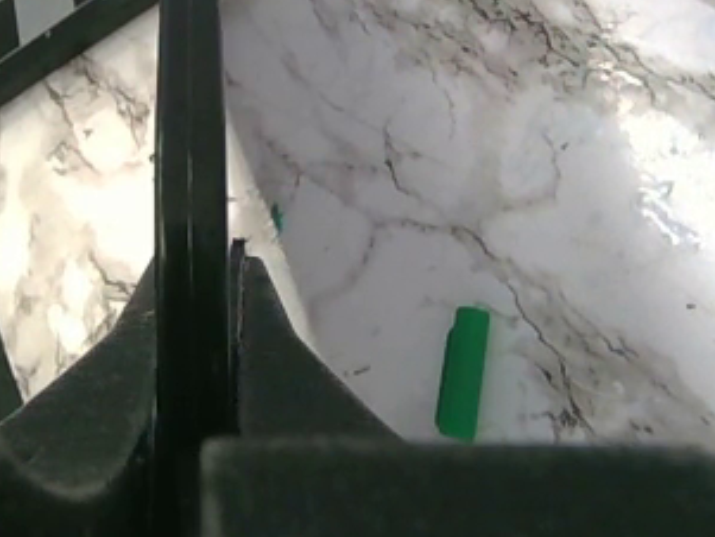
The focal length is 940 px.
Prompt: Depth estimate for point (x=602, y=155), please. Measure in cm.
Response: 30.6

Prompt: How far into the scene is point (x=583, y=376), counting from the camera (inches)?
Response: 11.6

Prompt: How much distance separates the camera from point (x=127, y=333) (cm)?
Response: 10.9

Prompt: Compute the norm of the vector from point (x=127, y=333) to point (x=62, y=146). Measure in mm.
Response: 340

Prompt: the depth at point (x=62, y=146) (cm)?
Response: 42.3

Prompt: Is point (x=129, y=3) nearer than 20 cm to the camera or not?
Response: No

